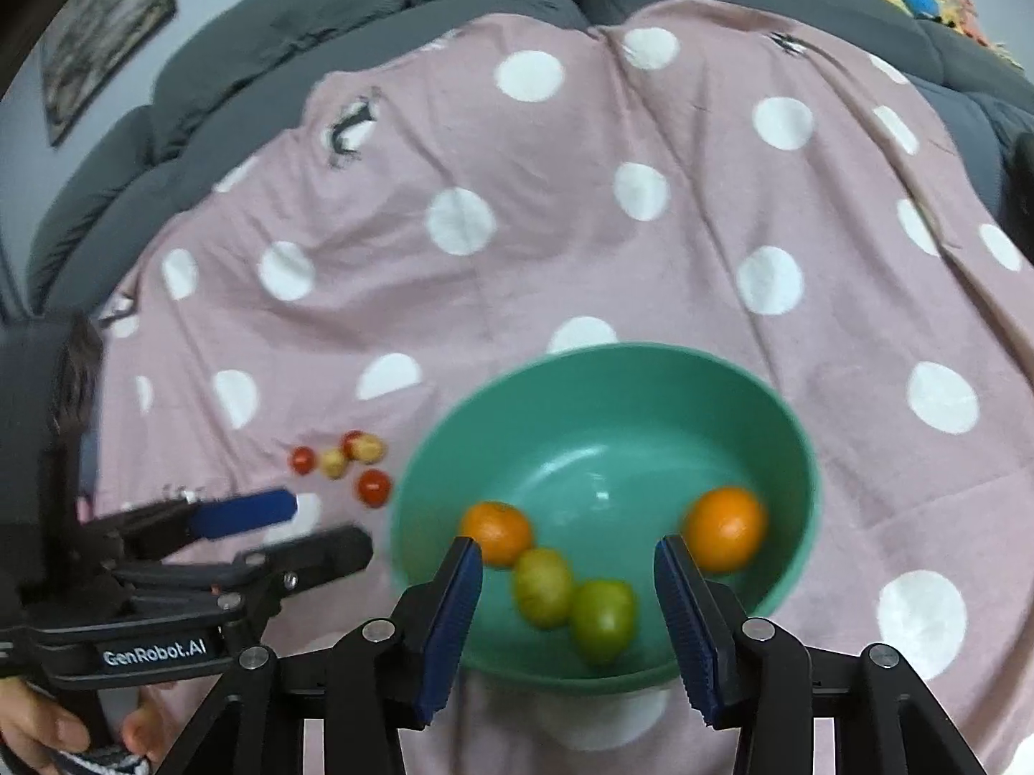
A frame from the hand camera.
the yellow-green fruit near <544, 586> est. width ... 3 cm
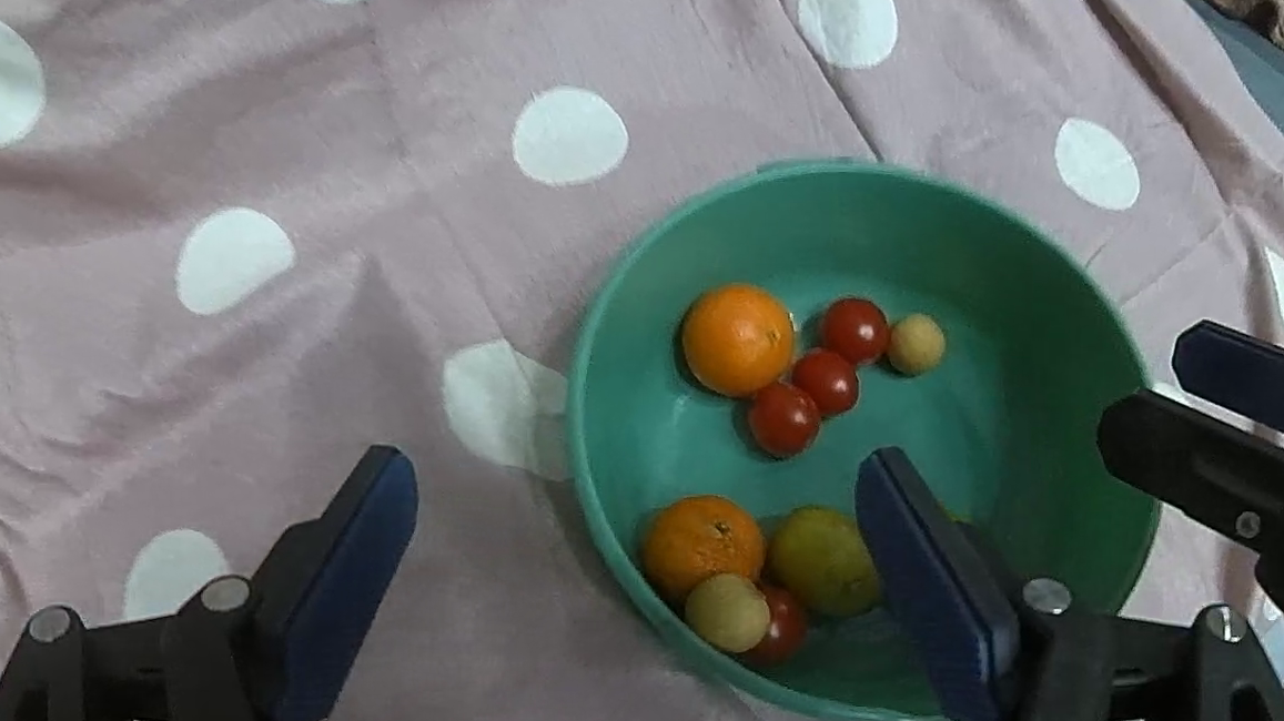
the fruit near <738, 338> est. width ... 5 cm
